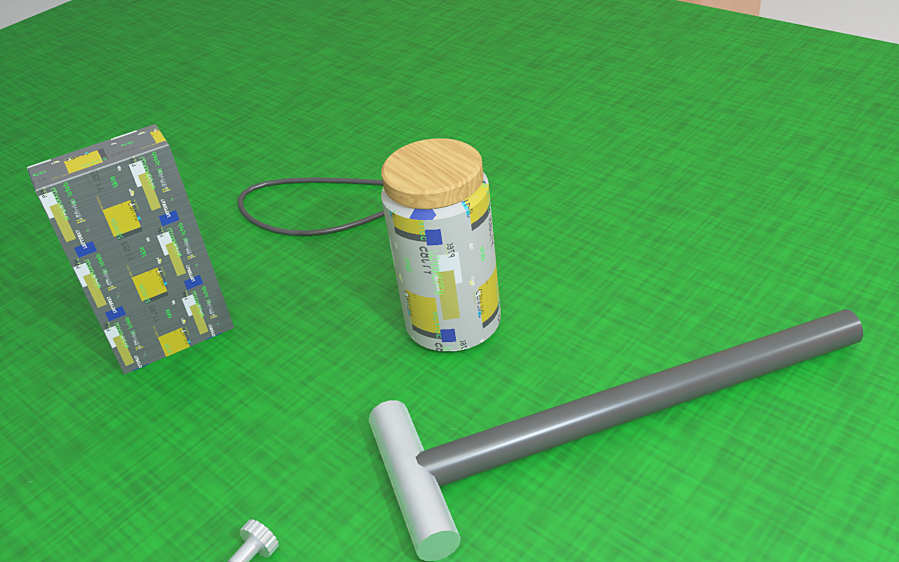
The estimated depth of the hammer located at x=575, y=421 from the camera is 55.9 centimetres.
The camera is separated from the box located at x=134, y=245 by 61.8 centimetres.
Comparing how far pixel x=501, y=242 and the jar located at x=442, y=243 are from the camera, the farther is pixel x=501, y=242.
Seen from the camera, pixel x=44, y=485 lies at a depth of 59.4 centimetres.
